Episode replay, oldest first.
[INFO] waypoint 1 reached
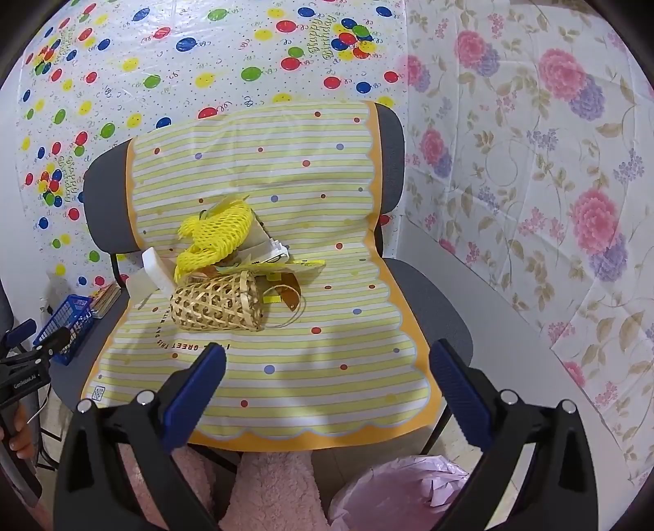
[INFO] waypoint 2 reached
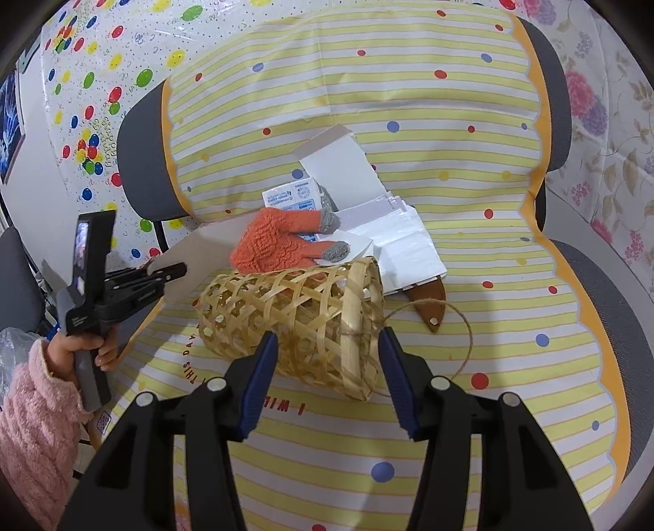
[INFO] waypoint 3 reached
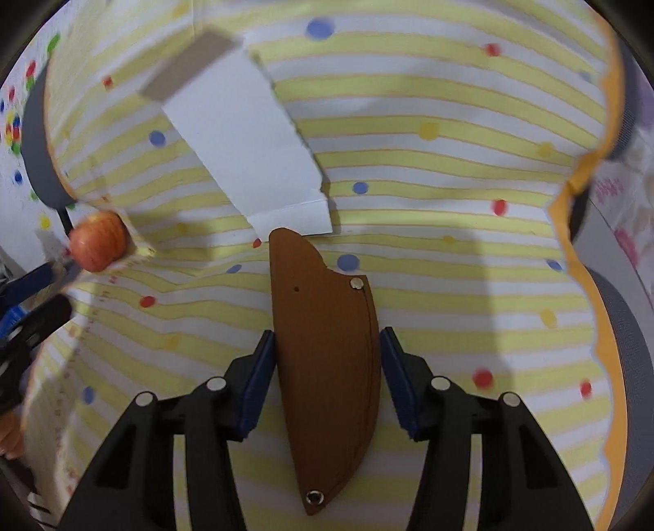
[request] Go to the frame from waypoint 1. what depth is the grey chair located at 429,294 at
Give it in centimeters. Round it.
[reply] Around 43 cm.
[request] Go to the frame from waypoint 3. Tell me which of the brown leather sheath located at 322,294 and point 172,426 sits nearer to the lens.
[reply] Should be point 172,426.
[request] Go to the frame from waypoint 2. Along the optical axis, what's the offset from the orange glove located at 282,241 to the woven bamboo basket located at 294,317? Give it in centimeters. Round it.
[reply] Around -15 cm, I think.
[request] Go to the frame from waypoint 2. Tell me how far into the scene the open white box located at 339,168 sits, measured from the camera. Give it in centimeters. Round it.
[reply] 29 cm.
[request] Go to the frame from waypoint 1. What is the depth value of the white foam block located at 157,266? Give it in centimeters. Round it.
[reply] That's 39 cm.
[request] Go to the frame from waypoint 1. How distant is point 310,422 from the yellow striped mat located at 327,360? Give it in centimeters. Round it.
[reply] They're about 9 cm apart.
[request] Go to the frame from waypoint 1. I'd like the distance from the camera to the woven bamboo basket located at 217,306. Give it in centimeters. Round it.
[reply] Somewhere near 33 cm.
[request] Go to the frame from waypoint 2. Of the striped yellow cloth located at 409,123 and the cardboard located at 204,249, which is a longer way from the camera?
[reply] The cardboard is further away.
